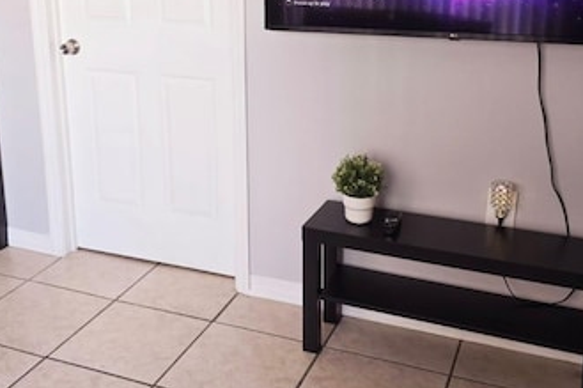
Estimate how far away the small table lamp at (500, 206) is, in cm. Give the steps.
Opposite edges: (503, 179), (501, 227)
Real span ≈ 15.3 cm
Span in pixels = √((503 − 501)² + (227 − 179)²) = 48 px
Focal length ≈ 770 px
Depth = focal length × real span ÷ span in pixels = 770 × 15.3 ÷ 48 = 245.4 cm
